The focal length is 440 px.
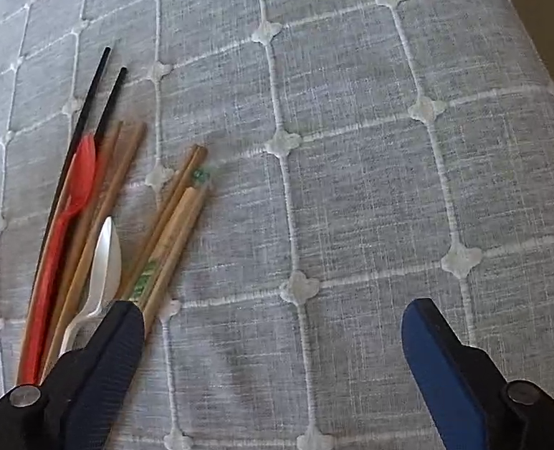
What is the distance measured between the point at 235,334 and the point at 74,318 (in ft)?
0.336

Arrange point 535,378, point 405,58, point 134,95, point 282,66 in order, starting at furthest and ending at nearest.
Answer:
point 134,95
point 282,66
point 405,58
point 535,378

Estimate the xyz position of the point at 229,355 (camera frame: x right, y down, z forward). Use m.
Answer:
(-0.022, 0.061, 0.198)

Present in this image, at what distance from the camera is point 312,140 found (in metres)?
0.206

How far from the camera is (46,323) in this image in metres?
0.231

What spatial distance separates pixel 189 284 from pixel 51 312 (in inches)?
3.68

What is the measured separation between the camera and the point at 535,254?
159 mm

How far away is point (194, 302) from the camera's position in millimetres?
211

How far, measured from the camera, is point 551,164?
6.47 inches

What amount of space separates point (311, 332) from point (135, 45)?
207 mm

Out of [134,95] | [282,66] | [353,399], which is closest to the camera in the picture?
[353,399]

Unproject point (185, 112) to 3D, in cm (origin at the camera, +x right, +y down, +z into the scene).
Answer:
(-5.0, -6.1, 23.5)

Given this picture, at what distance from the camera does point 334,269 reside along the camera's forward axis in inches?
7.49

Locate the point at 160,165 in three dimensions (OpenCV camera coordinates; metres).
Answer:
(-0.063, -0.032, 0.234)

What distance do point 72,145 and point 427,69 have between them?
213 millimetres

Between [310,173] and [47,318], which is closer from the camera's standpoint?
[310,173]

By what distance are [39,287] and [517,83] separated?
27.9 cm

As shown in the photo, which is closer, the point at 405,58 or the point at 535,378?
the point at 535,378

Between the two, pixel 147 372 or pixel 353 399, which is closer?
pixel 353 399

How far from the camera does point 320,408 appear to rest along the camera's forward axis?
0.586 ft

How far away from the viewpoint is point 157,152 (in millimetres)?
237

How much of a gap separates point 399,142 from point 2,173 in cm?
27.6

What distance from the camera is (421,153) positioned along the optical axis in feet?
0.610
